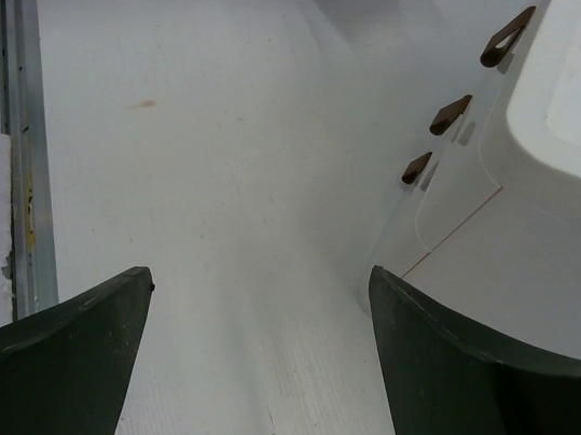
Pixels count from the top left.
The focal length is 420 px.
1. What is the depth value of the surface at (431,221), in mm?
About 240 mm.
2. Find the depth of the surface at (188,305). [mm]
Roughly 371 mm from the viewpoint.
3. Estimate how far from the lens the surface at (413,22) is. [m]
0.56 m or so.
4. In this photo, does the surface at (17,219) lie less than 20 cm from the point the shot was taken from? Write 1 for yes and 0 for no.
0
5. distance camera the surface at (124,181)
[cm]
It's roughly 42 cm from the lens.
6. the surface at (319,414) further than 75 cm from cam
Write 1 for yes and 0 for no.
0
